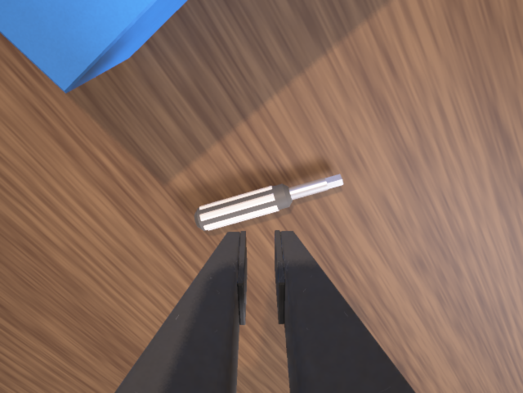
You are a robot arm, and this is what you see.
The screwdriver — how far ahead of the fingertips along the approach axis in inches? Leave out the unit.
3.9
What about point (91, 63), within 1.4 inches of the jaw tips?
No
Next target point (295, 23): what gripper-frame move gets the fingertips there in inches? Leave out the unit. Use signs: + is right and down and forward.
[0.8, -2.5, 4.5]
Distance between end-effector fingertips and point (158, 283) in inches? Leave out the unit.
7.0
